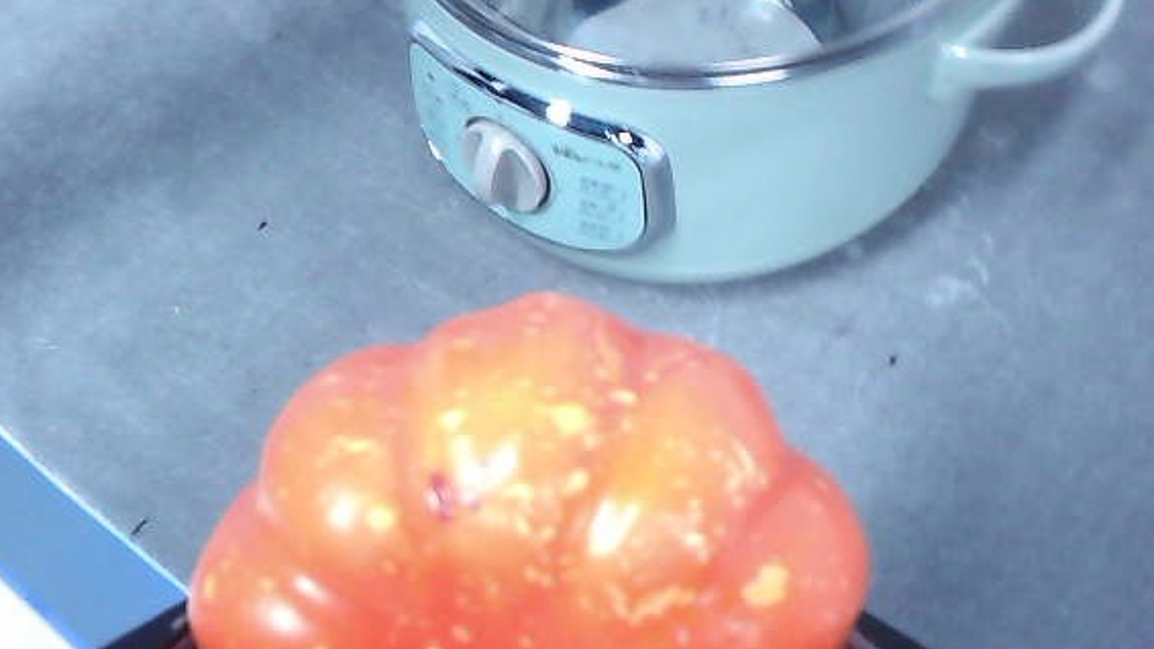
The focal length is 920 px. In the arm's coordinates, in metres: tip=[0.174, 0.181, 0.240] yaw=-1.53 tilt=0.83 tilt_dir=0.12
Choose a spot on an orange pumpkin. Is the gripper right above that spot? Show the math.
Orange pumpkin: at (533, 598)
Spot straight below the gripper: (517, 609)
Offset right in the picture ≈ 0.005 m
Offset up in the picture ≈ -0.010 m
Picture right, in the arm's axes = (cos(yaw), sin(yaw)) = (cos(-1.53), sin(-1.53)) = (0.041, -0.999)
Picture up, in the arm's axes = (-sin(yaw), cos(yaw)) = (0.999, 0.041)
Move = offset right × picture right + offset up × picture up = 0.005 × (0.041, -0.999) + (-0.010) × (0.999, 0.041) = (-0.010, -0.005) m
New position = tip + move = (0.174, 0.181) + (-0.010, -0.005) = (0.164, 0.176) m
Length of the move = √((-0.010)² + (-0.005)²) = 0.011 m
Lined up (within 0.02 m)? 0.011 < 0.02, so yes
